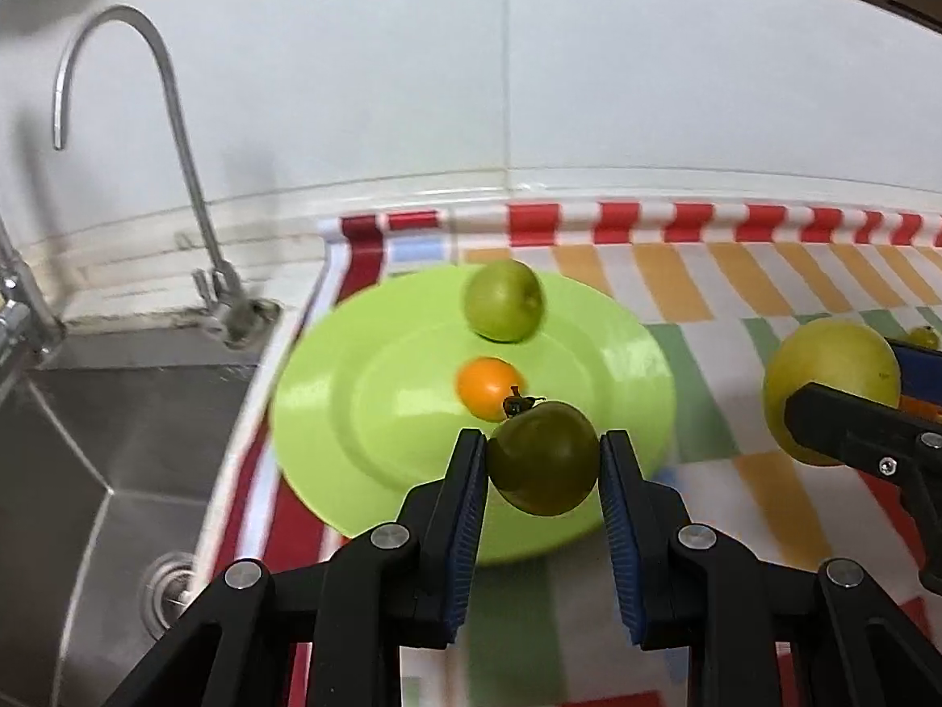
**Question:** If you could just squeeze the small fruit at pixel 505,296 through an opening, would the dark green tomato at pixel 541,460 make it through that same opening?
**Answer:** yes

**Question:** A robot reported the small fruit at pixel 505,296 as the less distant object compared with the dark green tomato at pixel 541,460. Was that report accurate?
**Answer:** no

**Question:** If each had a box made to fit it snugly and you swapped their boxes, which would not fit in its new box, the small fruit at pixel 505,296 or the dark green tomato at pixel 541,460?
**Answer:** the small fruit

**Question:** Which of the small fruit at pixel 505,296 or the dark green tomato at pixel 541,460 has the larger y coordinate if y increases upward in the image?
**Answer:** the small fruit

